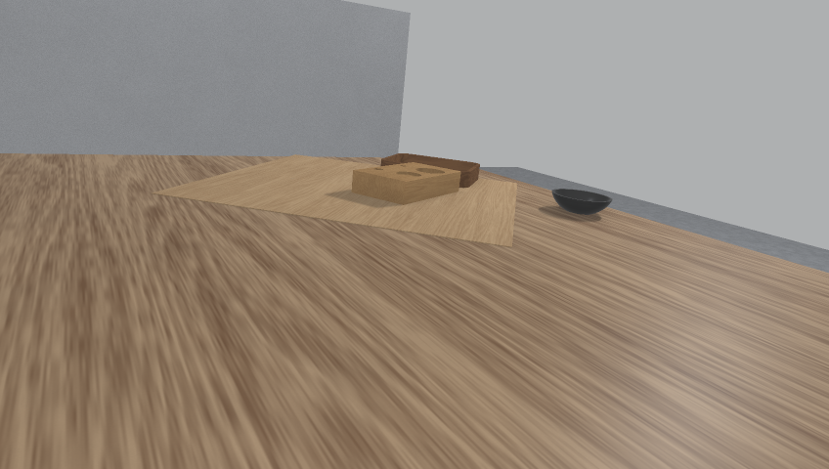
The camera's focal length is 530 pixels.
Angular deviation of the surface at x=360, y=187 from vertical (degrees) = 0
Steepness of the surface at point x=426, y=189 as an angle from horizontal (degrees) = 90
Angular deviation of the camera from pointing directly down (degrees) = 74
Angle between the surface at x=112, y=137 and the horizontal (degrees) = 90
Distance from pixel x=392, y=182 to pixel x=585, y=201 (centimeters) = 25.2
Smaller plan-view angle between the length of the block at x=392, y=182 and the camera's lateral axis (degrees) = 57
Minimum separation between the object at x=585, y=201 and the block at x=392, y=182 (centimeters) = 13.1
